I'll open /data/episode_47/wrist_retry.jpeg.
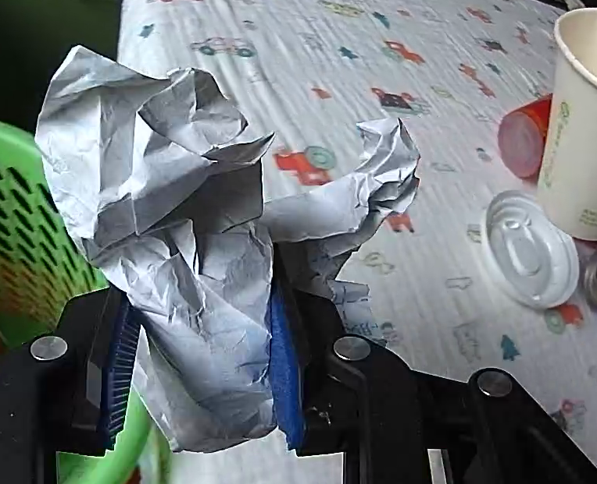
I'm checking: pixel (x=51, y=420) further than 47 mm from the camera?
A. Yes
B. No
A
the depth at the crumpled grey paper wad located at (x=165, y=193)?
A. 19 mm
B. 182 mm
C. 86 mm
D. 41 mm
C
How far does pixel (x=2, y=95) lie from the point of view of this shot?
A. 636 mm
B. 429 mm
A
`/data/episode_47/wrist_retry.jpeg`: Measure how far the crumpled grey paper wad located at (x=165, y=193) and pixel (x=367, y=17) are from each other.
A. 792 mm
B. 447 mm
B
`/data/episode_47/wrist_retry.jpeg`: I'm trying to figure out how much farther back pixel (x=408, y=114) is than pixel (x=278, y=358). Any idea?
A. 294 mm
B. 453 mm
A
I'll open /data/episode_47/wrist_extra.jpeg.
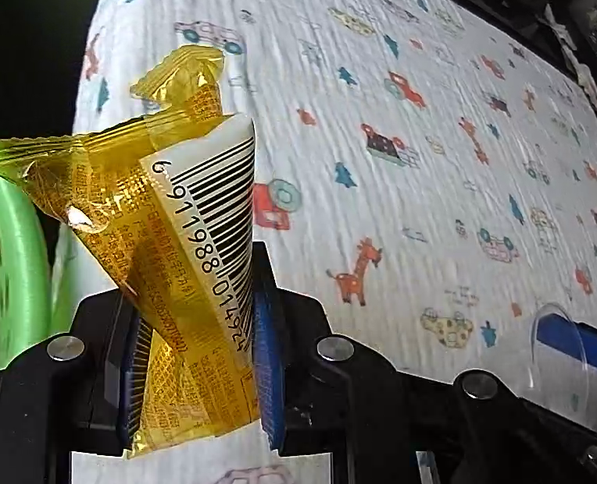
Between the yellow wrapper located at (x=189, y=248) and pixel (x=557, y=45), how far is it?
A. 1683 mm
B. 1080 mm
B
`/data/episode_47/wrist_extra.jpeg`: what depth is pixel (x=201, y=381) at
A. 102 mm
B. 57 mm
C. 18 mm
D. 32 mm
A
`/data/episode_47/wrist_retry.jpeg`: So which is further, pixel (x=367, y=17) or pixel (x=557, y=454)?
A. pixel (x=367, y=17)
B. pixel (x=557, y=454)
A
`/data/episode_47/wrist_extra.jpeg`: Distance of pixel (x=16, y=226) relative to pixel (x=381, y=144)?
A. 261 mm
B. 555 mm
A
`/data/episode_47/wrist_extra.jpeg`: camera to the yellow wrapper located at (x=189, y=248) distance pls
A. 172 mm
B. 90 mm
B
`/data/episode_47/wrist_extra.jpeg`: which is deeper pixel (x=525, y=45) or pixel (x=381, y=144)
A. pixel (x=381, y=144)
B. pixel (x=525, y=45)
B
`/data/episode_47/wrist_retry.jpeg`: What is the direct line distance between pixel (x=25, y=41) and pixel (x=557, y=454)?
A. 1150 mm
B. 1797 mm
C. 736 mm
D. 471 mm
C
